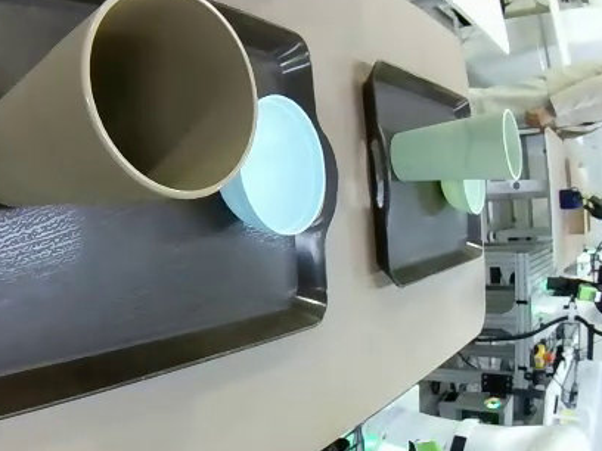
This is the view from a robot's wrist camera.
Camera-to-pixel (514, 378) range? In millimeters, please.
2247 mm
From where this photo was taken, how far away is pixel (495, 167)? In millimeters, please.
617 mm
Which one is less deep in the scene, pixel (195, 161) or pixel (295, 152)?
pixel (195, 161)
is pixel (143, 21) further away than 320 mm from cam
no
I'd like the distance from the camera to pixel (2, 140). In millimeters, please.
224 mm
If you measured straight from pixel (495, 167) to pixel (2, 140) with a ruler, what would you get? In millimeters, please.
544 mm
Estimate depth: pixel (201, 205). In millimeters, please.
425 mm
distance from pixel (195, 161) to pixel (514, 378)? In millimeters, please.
2367 mm
